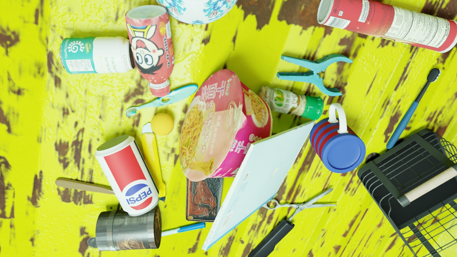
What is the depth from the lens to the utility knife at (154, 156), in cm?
61.3
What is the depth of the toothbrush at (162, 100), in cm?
56.1
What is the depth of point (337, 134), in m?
0.542
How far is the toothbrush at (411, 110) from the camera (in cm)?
60.3
